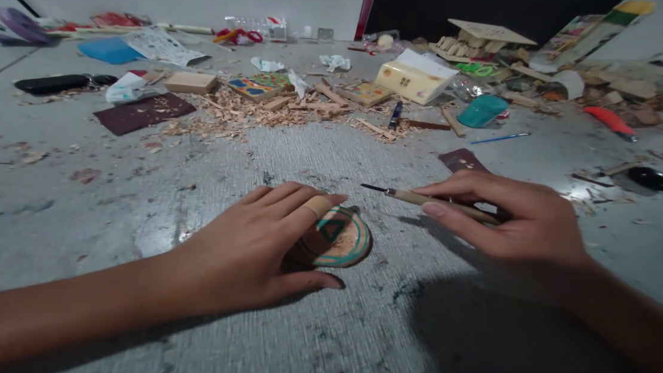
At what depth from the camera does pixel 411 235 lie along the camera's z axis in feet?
0.762

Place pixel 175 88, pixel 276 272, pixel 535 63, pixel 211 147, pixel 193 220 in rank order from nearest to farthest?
1. pixel 276 272
2. pixel 193 220
3. pixel 211 147
4. pixel 175 88
5. pixel 535 63

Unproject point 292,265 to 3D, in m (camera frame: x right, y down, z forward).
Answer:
(-0.039, 0.104, 0.200)

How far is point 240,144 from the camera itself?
28.1cm

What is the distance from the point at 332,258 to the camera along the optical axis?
190mm

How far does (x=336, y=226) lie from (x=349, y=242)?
0.96 inches

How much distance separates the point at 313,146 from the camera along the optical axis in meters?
0.297

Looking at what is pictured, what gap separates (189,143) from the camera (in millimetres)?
271

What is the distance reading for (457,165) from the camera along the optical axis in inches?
11.99

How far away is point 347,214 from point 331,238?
0.037 m

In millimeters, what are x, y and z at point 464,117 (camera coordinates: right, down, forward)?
(274, -190, 391)

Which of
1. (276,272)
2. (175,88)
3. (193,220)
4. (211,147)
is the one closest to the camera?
(276,272)

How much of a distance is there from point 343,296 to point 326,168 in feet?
0.619

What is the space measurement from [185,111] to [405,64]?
0.439m

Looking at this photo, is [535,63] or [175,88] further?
[535,63]

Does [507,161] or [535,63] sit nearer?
[507,161]

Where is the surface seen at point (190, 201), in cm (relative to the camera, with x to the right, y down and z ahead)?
(-16.1, 2.2, 22.3)

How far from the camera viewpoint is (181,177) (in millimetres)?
238

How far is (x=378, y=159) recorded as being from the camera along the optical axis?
0.977 ft

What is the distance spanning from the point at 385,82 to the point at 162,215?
498 mm

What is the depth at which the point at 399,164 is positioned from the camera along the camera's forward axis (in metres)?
0.299

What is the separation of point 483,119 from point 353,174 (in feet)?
1.029
